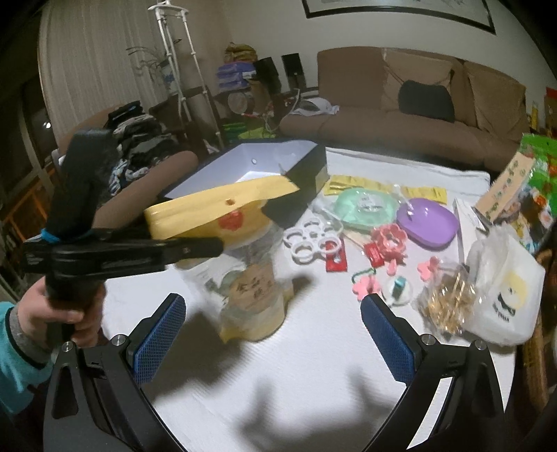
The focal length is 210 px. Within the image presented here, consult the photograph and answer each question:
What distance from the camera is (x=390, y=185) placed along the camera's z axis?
0.447 metres

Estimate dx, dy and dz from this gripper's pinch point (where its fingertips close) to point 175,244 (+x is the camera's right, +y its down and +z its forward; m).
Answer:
(-0.074, -0.026, 0.020)

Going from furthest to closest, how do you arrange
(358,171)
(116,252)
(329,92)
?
1. (329,92)
2. (358,171)
3. (116,252)

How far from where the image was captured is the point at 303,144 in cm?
49.1

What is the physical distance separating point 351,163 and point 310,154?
22.0 cm

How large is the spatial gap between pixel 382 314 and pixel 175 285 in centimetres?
36.5

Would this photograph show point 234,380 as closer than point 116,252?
No

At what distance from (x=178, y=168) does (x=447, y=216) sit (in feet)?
3.485

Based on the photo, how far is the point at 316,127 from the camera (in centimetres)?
105.1

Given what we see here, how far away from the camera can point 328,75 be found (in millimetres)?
1286

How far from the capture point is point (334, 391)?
0.605ft

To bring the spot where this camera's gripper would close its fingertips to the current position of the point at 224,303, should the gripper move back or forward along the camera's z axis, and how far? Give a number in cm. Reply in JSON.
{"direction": "forward", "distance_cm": 8.8}

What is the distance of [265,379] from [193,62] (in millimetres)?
1998

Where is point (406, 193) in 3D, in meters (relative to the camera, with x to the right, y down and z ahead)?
(0.305, -0.086, 0.415)

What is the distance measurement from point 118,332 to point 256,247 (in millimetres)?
335

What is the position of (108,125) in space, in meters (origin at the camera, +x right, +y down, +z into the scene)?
(-0.933, -0.599, 0.828)

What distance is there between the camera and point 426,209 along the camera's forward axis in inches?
13.91

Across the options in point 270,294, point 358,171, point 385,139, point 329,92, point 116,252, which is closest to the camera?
point 116,252

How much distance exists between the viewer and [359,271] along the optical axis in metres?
0.303

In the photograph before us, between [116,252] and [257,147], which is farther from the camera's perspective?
[257,147]

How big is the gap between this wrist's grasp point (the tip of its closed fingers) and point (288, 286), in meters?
0.170

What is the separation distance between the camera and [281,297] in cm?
26.5

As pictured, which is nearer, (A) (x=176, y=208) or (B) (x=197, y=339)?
(A) (x=176, y=208)

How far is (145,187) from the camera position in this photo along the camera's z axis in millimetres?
828

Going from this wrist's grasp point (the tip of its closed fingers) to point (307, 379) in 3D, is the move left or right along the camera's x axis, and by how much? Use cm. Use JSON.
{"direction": "right", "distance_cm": 3.9}

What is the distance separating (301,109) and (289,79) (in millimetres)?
707

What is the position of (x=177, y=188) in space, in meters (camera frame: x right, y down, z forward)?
(-0.227, -0.100, 0.462)
